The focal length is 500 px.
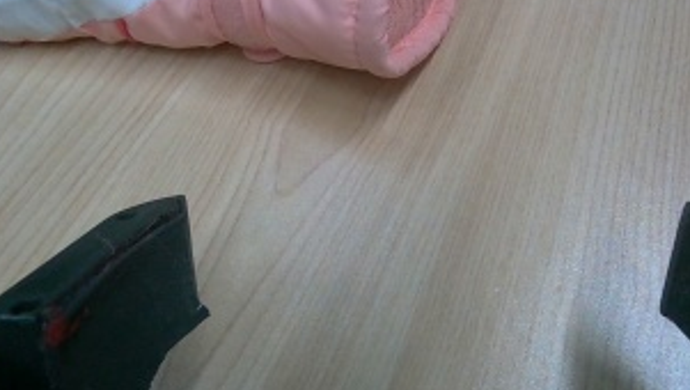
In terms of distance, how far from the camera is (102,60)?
7.50 inches

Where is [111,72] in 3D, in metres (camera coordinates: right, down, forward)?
(-0.084, -0.044, 0.186)

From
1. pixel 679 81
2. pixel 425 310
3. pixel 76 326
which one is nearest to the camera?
pixel 76 326

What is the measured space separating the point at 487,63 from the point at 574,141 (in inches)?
1.58

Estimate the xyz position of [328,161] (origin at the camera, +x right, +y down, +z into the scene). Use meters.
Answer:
(-0.004, -0.010, 0.148)

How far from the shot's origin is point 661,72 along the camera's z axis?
14.7 centimetres

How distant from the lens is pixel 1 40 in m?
0.20

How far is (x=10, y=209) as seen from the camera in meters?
0.16

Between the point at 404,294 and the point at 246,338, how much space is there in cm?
4.0

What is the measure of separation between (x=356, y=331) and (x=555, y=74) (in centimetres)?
10.1

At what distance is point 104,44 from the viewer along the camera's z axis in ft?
0.64

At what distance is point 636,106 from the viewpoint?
0.14 metres

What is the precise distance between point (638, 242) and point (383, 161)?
2.77 inches

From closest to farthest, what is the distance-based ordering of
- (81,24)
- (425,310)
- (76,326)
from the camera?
1. (76,326)
2. (425,310)
3. (81,24)

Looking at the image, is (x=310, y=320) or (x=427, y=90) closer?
(x=310, y=320)

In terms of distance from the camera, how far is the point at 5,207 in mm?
157

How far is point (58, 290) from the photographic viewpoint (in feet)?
0.21

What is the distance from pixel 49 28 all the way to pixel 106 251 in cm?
15.4

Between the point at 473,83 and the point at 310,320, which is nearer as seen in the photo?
the point at 310,320

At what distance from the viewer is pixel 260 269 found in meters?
0.13

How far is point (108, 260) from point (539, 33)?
15.0cm

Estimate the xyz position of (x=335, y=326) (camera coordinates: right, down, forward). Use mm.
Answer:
(-2, 32, 119)

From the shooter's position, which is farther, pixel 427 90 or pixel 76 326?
pixel 427 90
